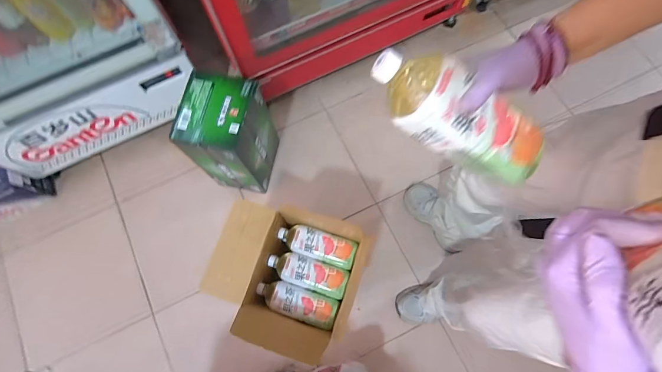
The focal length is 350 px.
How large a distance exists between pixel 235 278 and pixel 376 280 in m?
0.495

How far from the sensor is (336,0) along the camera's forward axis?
1.054m

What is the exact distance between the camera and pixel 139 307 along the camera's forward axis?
1162mm

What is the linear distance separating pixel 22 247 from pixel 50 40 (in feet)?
2.433

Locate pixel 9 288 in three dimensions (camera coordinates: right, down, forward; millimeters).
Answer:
(-1122, 359, 1234)

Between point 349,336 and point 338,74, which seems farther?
point 338,74

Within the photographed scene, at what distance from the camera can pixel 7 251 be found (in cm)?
125.8

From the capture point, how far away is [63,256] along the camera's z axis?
1248 millimetres

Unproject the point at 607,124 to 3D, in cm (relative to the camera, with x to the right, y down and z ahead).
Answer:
(37.1, -8.3, 47.4)

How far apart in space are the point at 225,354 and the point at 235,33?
3.185 ft

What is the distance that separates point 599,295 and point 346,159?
113.4 centimetres

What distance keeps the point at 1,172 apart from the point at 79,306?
0.510 meters

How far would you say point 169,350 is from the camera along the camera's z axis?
1.111 metres

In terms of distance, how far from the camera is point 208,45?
1409 mm

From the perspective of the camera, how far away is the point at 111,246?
1.243 m

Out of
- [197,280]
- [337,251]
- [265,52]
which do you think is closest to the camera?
[337,251]

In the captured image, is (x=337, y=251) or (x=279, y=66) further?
(x=279, y=66)

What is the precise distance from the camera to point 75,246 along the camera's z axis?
1255 mm

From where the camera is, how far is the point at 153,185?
1265mm

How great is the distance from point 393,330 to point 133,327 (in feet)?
2.734

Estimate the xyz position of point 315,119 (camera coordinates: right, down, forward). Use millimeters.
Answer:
(-56, -247, 1305)

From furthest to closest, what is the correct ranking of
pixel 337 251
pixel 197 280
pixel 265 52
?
pixel 197 280
pixel 265 52
pixel 337 251

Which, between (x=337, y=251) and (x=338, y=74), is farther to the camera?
(x=338, y=74)
